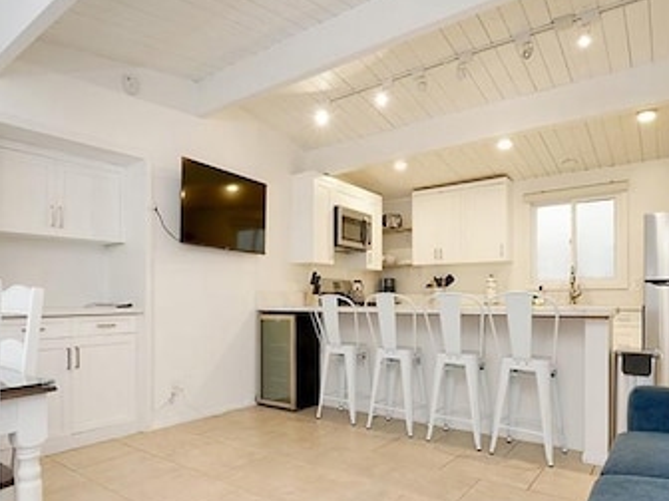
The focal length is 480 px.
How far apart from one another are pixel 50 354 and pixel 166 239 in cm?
122

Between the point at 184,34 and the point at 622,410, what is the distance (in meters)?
3.72

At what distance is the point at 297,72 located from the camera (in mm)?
3315

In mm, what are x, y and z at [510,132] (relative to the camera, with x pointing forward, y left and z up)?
(4085, -1357, 910)

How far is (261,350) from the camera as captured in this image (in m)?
4.45

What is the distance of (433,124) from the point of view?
14.6 feet

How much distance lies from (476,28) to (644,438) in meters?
2.57

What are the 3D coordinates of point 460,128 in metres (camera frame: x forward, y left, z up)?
(4.31, -1.02, 1.01)

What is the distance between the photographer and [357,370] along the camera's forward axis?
4.17 metres

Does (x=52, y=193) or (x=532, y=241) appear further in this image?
(x=532, y=241)

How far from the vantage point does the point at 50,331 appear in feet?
9.44

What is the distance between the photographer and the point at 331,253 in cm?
511

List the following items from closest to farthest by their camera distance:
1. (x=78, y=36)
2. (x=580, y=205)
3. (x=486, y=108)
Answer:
(x=78, y=36), (x=486, y=108), (x=580, y=205)

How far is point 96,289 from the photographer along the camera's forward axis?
12.2ft

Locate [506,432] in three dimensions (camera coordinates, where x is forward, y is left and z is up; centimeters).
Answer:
(349, -121, -133)

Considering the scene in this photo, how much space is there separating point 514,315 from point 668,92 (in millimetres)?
1840

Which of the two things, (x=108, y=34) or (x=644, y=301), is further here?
(x=644, y=301)

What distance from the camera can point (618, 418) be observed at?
3093 millimetres

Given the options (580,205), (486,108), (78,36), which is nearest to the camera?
(78,36)

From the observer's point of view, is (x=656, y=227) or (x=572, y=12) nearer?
(x=572, y=12)

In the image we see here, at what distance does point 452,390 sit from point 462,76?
7.78 ft

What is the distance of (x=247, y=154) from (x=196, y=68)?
0.98 m

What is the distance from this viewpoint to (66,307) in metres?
3.47
